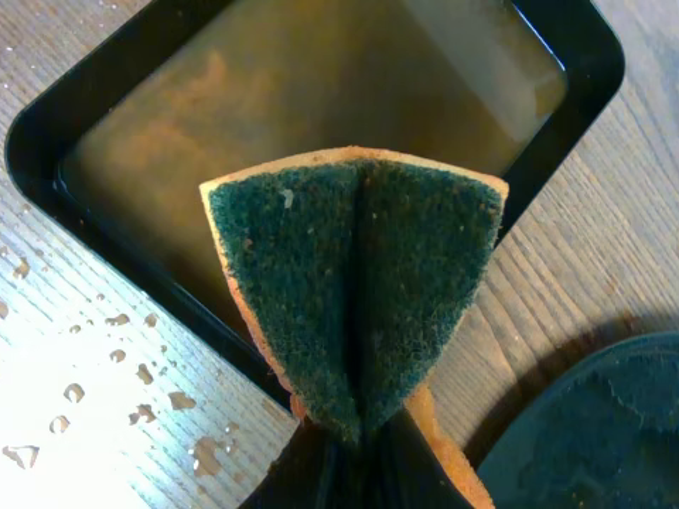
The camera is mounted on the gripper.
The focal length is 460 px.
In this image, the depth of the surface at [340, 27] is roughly 25 cm.
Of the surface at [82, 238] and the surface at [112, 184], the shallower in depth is the surface at [82, 238].
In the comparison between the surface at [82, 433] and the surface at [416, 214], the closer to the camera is the surface at [416, 214].
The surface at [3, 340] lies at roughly 21 cm from the camera.
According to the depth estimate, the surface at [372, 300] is 8 cm from the camera.
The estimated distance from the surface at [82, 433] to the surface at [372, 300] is 20 cm.
